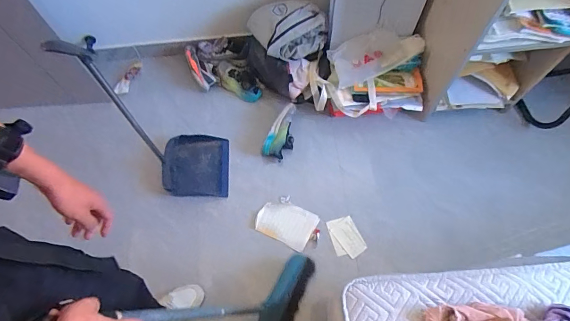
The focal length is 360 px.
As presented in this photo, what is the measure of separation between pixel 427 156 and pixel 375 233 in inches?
15.10

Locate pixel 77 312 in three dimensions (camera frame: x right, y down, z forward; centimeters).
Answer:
(-26.5, 19.4, 45.8)

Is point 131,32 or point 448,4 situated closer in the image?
point 448,4

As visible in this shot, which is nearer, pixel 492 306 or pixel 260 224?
pixel 492 306

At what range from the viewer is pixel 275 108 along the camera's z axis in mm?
1474

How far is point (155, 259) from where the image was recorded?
4.002 ft

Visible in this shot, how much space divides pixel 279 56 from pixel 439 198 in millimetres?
786

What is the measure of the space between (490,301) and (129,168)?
1232 millimetres

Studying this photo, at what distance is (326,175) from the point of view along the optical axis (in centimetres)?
134.4

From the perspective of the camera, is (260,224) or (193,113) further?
(193,113)

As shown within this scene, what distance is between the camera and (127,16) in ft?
4.839

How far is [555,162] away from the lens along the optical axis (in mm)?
1355

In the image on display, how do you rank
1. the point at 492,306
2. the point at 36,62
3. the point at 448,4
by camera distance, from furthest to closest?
the point at 448,4 > the point at 36,62 > the point at 492,306

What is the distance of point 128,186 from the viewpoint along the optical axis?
1.344m

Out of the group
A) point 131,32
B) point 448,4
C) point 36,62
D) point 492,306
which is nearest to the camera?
point 492,306

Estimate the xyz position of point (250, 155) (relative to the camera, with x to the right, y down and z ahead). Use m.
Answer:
(-0.133, -0.021, 1.381)

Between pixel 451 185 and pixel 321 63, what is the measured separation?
0.673 m

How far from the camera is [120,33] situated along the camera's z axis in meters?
1.483

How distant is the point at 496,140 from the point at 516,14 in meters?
0.543

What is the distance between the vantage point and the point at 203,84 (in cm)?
148.7

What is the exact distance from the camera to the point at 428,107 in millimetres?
1385

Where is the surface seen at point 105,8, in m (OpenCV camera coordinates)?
(-0.718, -0.610, 1.442)

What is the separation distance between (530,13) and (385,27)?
1.435ft
